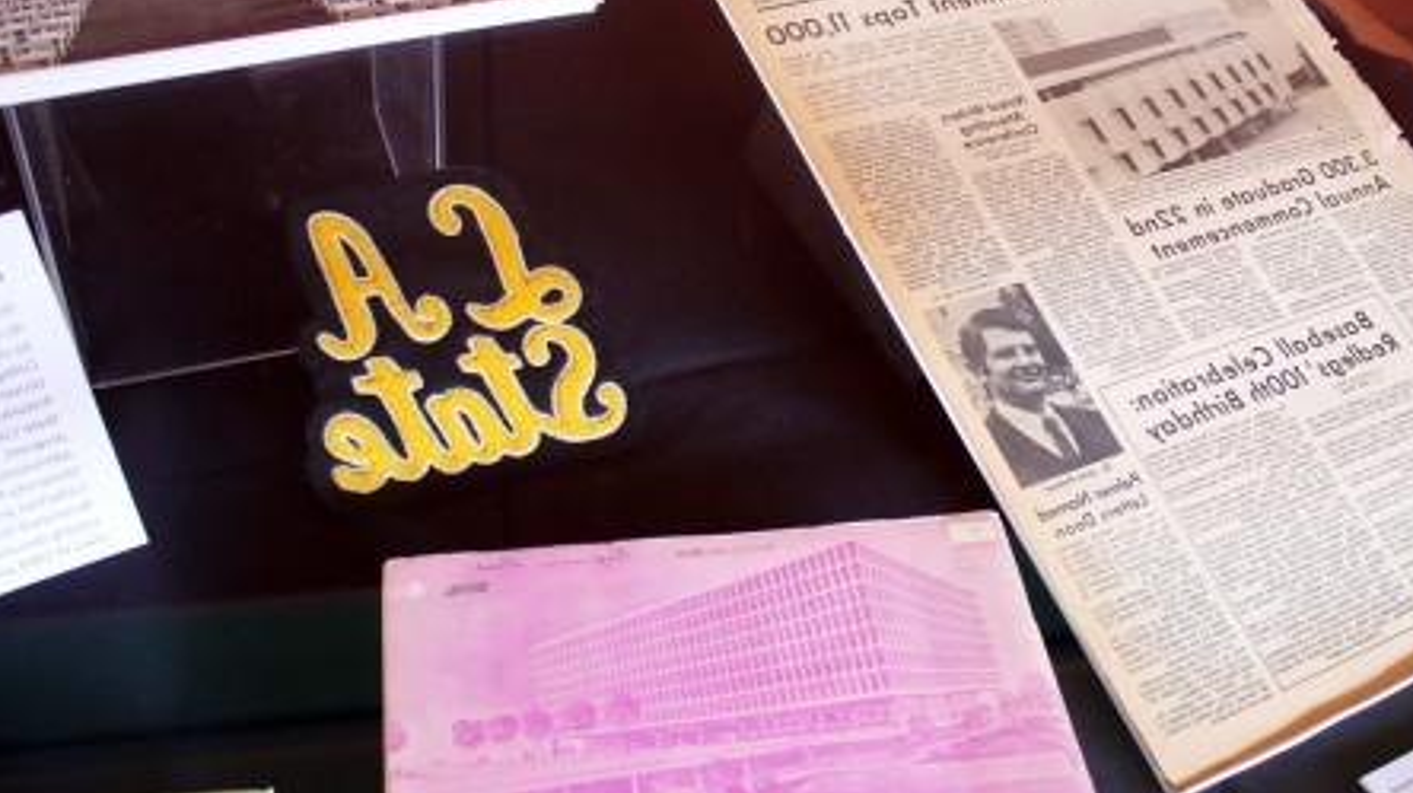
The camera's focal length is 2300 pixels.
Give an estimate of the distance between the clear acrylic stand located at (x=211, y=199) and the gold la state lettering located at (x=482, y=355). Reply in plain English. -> I'd say 170 mm.
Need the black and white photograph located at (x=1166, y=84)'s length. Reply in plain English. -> 142 mm end to end.
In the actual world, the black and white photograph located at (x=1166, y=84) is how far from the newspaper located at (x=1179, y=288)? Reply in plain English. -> That's roughly 129 mm.
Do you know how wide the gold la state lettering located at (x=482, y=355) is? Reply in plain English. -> About 128 mm.
